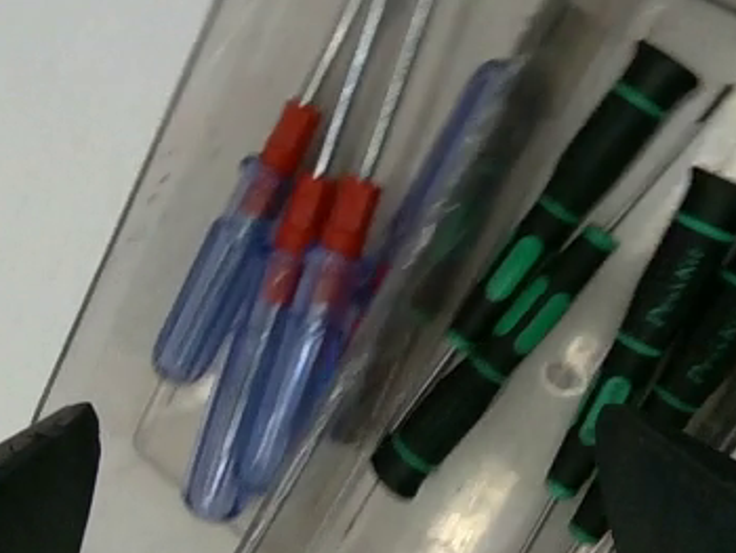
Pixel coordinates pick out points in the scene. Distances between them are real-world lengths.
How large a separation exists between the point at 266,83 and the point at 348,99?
1.07 inches

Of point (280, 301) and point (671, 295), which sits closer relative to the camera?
point (671, 295)

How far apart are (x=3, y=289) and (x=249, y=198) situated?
0.131 meters

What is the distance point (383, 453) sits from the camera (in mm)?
248

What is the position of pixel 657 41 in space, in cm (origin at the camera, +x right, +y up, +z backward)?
(7.8, 6.4, -22.6)

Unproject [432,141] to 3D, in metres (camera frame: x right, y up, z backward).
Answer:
(0.019, 0.041, -0.253)

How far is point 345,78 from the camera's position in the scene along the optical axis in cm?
25.8

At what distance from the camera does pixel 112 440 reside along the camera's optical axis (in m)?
0.307

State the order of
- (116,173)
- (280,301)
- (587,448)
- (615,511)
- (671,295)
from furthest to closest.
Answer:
(116,173), (280,301), (587,448), (671,295), (615,511)

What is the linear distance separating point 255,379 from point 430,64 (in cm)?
11.0

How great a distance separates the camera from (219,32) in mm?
237

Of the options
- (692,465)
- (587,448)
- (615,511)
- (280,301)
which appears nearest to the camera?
(692,465)

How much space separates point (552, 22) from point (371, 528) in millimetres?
168

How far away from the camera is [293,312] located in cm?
24.9

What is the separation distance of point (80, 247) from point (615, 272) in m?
0.193

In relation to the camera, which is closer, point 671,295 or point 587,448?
point 671,295

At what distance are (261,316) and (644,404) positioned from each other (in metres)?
0.112

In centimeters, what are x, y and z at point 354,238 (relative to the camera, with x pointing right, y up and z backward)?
(-0.4, 1.1, -23.8)

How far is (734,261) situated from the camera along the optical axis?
20.0 centimetres

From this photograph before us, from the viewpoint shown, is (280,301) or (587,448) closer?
(587,448)

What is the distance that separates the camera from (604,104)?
22.0cm

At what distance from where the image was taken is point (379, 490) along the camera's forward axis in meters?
0.267

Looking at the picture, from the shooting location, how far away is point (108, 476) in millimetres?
310
